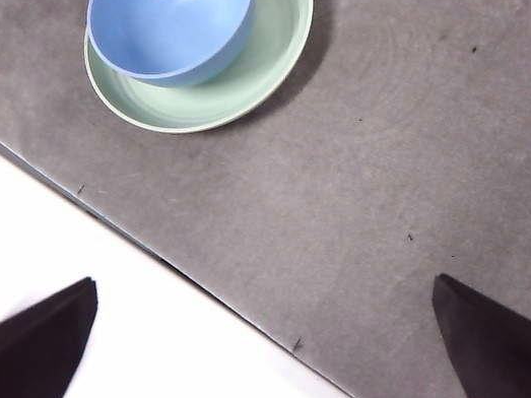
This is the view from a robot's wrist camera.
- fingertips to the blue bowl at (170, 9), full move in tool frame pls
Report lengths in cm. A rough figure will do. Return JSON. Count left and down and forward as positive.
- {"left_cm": 8, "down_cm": -7, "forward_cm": 32}
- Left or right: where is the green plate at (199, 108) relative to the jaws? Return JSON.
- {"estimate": "left"}
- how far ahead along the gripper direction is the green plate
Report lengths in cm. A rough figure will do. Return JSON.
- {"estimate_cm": 27}
